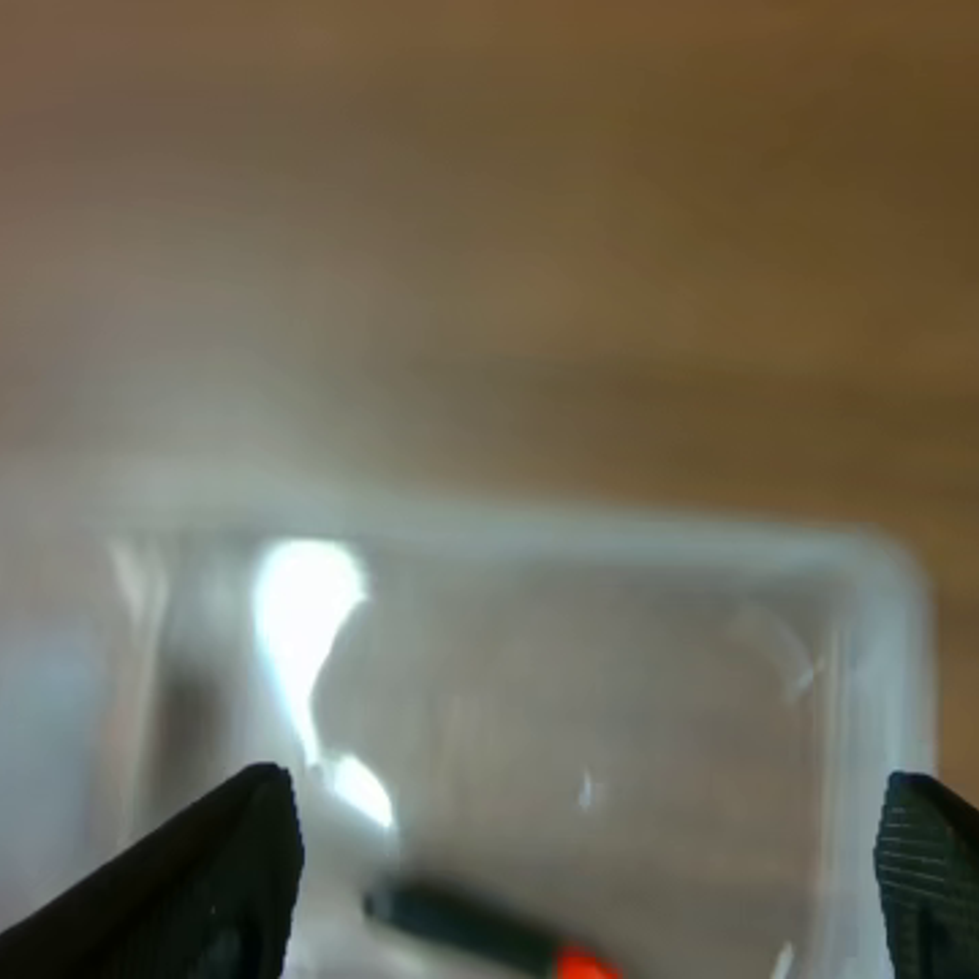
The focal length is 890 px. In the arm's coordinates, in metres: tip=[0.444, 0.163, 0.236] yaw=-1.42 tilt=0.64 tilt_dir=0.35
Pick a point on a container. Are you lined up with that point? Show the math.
Container: pixel (887, 651)
Going straight down, the gripper lands at: (685, 709)
Error right in the picture ≈ 0.074 m
Error up in the picture ≈ 0.022 m
Picture right, in the arm's axes = (cos(yaw), sin(yaw)) = (cos(-1.42), sin(-1.42)) = (0.150, -0.989)
Picture up, in the arm's axes = (-sin(yaw), cos(yaw)) = (0.989, 0.150)
Move = error right × picture right + error up × picture up = 0.074 × (0.150, -0.989) + 0.022 × (0.989, 0.150) = (0.033, -0.070) m
Goal = tip + move = (0.444, 0.163) + (0.033, -0.070) = (0.477, 0.093) m
Distance to move = √(0.033² + (-0.070)²) = 0.077 m
Lined up (within 0.02 m)? 0.077 ≥ 0.02, so no
